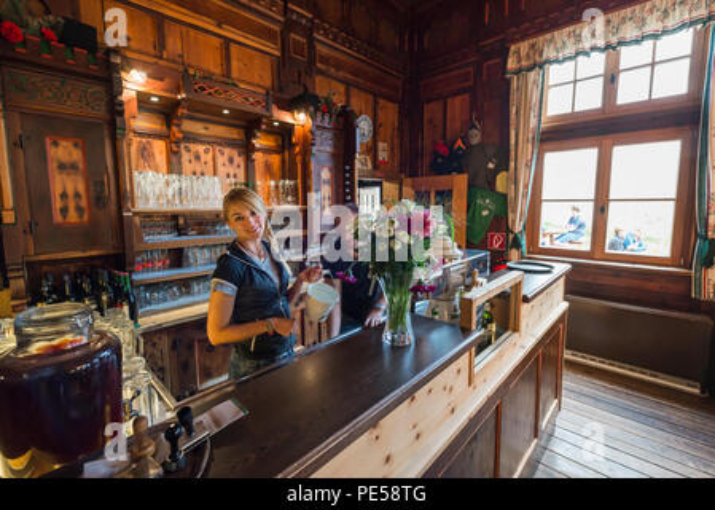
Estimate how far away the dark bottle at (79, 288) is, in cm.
222.3
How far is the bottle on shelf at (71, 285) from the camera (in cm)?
214.2
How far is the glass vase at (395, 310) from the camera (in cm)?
123.4
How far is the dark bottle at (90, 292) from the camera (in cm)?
222.3
